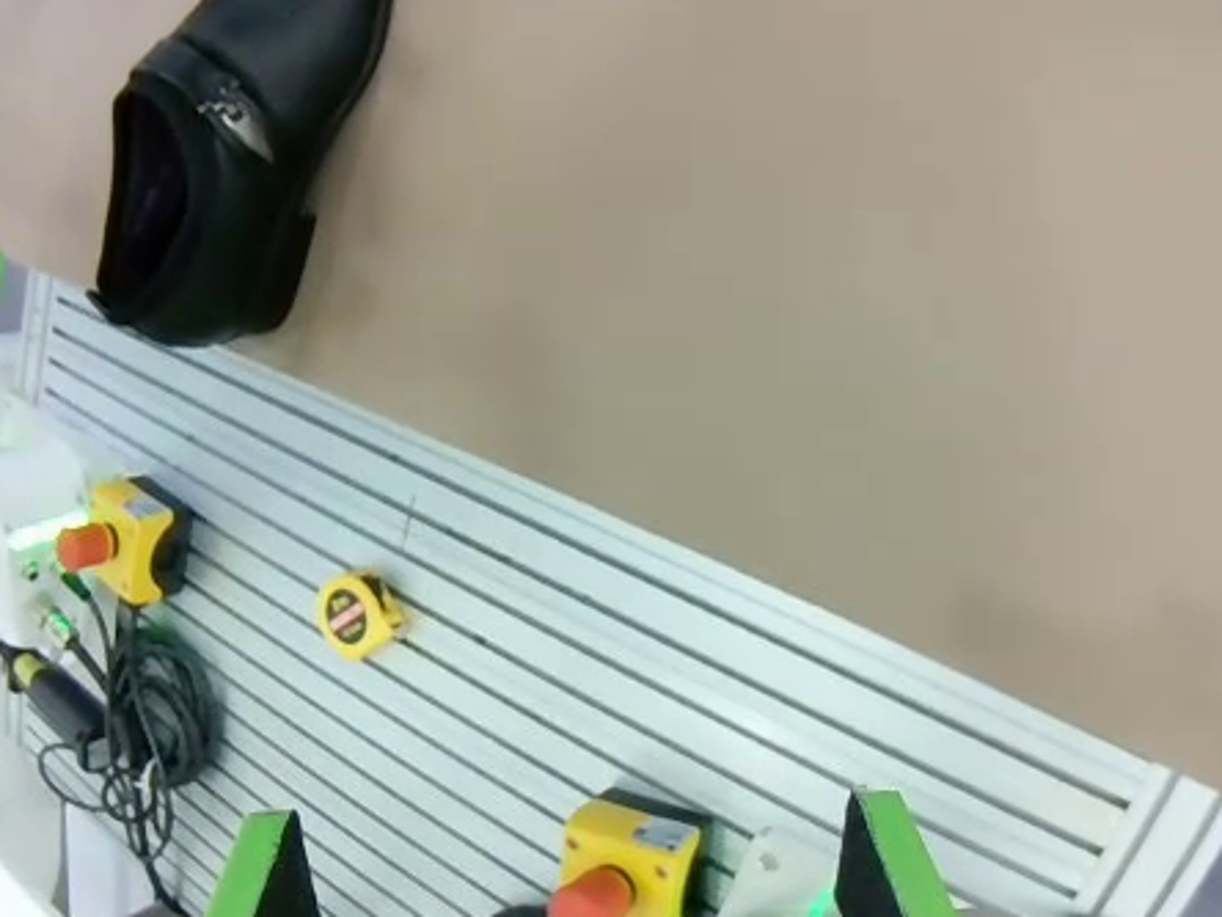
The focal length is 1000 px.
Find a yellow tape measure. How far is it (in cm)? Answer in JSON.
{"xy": [359, 612], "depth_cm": 67.7}
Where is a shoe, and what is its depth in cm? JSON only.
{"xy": [232, 111], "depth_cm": 41.0}
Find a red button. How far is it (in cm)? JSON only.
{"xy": [593, 904], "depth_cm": 51.8}
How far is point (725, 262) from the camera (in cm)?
37.7
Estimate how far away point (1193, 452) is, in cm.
29.7
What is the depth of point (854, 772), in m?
0.526
